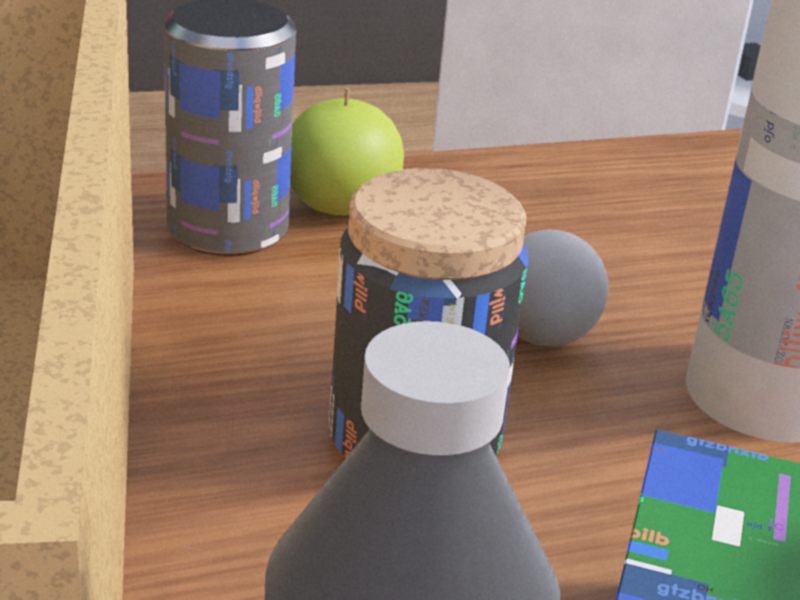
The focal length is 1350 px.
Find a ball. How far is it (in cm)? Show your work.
Pixel: (561, 289)
Edges: (560, 344), (568, 233)
Size in the image = sqrt((568 - 560)^2 + (344 - 233)^2) = 111 px
Real size ≈ 5.3 cm
Distance from the camera = focal length * real size / size in the image = 1350 * 5.3 / 111 = 64.5 cm
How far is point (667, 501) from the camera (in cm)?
45.0
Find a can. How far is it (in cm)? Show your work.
Pixel: (228, 124)
Edges: (165, 128), (291, 128)
Size in the image = 291 - 165 = 126 px
Real size ≈ 6.4 cm
Distance from the camera = focal length * real size / size in the image = 1350 * 6.4 / 126 = 68.6 cm
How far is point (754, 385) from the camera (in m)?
0.602
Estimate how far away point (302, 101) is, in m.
3.251
